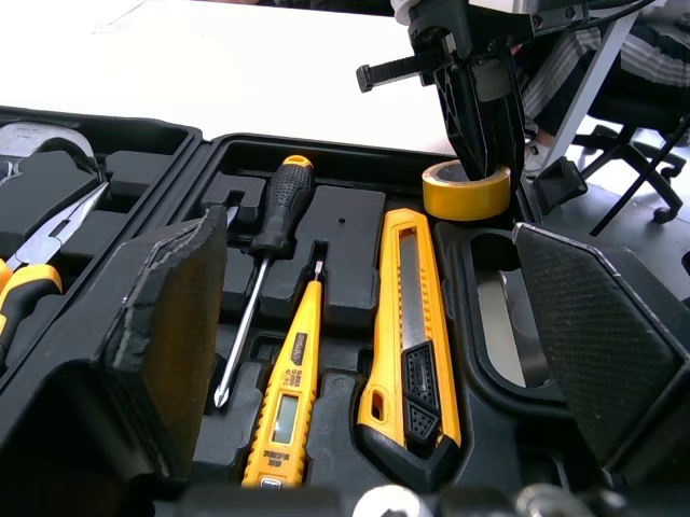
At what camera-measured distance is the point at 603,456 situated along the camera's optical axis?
7.0cm

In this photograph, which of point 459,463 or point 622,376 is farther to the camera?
point 459,463

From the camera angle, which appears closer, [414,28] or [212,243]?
[212,243]

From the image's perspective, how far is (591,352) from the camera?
7.1 cm

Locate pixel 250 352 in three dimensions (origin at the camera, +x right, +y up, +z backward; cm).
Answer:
(-3.8, -3.7, -16.9)

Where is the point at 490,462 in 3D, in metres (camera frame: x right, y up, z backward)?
(0.045, -0.064, -0.131)

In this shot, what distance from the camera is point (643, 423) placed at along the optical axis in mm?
61

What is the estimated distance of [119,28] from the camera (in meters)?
0.520

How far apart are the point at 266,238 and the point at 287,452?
3.74 inches

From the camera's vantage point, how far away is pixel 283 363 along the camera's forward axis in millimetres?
155

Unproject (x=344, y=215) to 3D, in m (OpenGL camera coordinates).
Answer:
(-0.001, 0.022, -0.213)

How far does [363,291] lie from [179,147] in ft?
0.503

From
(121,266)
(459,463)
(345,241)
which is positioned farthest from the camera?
(345,241)

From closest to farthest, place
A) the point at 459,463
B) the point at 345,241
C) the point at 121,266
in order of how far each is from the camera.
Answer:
the point at 121,266 < the point at 459,463 < the point at 345,241

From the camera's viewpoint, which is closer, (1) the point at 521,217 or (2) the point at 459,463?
(2) the point at 459,463

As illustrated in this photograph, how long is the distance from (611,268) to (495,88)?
0.533 ft

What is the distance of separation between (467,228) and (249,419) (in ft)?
0.438

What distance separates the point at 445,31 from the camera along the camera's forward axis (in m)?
0.198

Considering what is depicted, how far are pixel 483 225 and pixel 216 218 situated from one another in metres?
0.160

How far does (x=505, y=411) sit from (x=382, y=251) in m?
0.089

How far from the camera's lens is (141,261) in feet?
0.213

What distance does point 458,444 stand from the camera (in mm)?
137

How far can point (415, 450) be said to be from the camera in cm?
13.9
